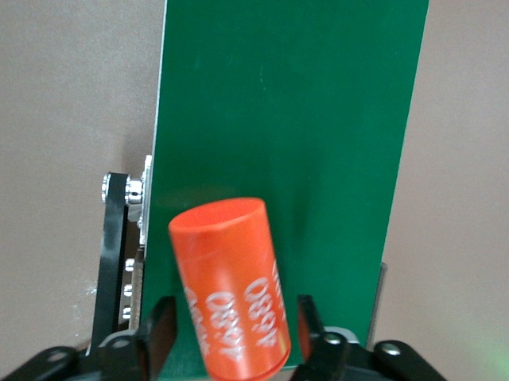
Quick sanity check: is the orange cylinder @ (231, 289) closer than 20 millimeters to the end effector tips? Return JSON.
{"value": false}

